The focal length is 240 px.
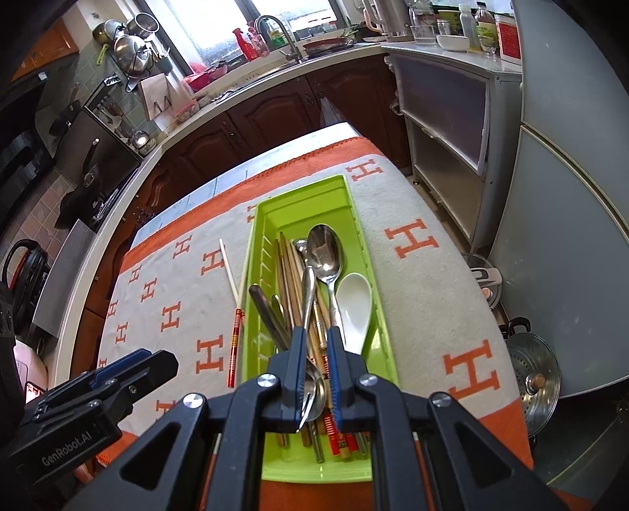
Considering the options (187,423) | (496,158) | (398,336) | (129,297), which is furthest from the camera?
(496,158)

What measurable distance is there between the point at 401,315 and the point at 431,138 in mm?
898

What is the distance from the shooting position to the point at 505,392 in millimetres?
130

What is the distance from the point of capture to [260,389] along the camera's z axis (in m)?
0.07

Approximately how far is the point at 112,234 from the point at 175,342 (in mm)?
526

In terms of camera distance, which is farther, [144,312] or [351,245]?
[144,312]

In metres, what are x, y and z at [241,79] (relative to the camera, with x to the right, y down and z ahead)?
(-0.445, -1.162, 1.067)

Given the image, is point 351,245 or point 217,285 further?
point 217,285

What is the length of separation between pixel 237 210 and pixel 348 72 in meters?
0.85

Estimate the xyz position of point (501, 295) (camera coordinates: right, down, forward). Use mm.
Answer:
(647, 85, 649)

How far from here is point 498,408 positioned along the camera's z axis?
4.96 inches

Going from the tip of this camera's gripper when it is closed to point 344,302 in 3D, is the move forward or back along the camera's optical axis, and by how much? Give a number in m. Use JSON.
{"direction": "forward", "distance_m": 0.093}

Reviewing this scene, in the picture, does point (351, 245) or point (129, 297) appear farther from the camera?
point (129, 297)

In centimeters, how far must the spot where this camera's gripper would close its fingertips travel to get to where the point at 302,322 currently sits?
9.0

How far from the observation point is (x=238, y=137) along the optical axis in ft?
3.00

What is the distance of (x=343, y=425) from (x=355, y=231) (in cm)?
23.2

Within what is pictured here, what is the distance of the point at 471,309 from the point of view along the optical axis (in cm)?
18.1

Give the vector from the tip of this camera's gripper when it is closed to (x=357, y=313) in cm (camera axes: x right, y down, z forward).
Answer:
(3.6, 0.2, 8.1)

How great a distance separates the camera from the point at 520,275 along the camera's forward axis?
0.52 metres

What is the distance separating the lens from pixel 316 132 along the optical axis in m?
0.48

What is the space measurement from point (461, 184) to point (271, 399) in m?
0.90

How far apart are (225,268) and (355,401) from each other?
292mm

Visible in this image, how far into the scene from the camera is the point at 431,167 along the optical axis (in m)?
0.90

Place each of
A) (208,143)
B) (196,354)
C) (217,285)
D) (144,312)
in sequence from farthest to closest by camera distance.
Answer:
(208,143) > (144,312) > (217,285) > (196,354)

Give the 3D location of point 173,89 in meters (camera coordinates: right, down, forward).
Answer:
(-0.827, -1.061, 0.920)

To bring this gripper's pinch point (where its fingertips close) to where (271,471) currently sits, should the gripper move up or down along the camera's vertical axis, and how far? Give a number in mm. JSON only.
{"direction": "down", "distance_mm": 117}

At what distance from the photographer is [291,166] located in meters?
0.41
